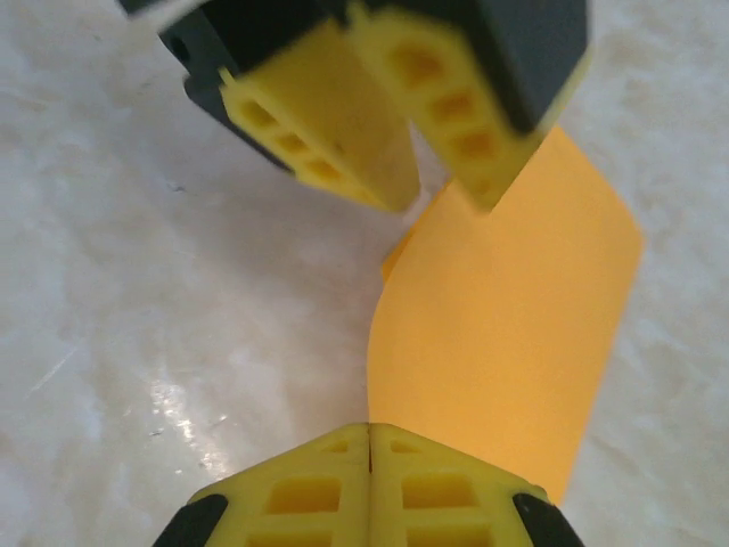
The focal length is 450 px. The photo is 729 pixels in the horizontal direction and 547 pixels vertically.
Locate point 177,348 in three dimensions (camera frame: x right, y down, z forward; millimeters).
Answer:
(-62, 23, 147)

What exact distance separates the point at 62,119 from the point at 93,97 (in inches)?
0.67

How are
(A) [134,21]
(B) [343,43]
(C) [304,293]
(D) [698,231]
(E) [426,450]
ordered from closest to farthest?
(E) [426,450] < (B) [343,43] < (C) [304,293] < (A) [134,21] < (D) [698,231]

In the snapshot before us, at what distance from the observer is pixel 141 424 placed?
0.439 feet

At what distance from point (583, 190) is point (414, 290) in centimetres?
11.2

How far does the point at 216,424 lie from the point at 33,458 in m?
0.049

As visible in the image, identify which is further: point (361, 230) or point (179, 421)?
point (361, 230)

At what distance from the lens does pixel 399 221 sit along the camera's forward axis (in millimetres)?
194

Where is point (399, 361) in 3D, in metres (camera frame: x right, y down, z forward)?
(0.012, 0.029, 0.158)

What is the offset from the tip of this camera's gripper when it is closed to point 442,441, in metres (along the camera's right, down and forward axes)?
(0.025, 0.019, 0.056)

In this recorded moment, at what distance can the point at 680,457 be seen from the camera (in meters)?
0.172

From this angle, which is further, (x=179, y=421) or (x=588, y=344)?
(x=588, y=344)

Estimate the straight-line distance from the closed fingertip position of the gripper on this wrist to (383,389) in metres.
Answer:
0.059

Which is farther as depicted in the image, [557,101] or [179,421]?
[179,421]

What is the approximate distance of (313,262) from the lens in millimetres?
174

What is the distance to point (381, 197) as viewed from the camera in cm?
13.1

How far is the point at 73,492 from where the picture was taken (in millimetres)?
122

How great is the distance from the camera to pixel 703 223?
244 millimetres

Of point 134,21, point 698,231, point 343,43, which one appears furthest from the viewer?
point 698,231

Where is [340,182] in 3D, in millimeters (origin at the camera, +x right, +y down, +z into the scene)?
(-7, -27, 128)

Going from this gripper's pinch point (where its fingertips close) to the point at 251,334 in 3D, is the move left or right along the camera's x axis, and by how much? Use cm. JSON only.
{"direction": "left", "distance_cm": 4.0}

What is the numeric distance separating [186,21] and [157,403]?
0.348 ft

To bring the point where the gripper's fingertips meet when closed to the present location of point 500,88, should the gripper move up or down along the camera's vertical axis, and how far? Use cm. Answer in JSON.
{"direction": "up", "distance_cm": 6.7}

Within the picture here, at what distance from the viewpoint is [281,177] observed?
19.0 centimetres

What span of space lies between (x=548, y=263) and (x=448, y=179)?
6.0 centimetres

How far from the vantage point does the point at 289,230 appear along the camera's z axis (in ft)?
0.587

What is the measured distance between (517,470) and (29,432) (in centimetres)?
15.2
